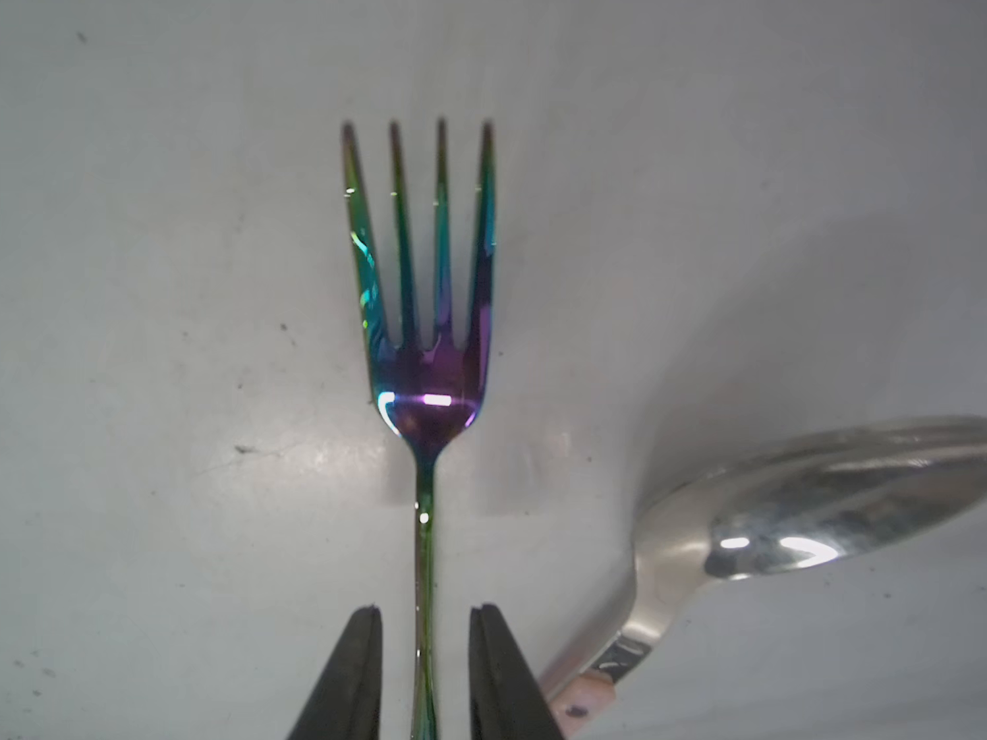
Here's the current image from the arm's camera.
Where does the spoon at (824, 503) sit relative to the end effector, in its frame, along all three axes?
A. 7.9 cm right, 2.6 cm up and 0.8 cm forward B. 7.9 cm left, 2.6 cm down and 0.8 cm forward C. 7.9 cm left, 2.6 cm up and 0.8 cm forward D. 7.9 cm right, 2.6 cm down and 0.8 cm forward
A. 7.9 cm right, 2.6 cm up and 0.8 cm forward
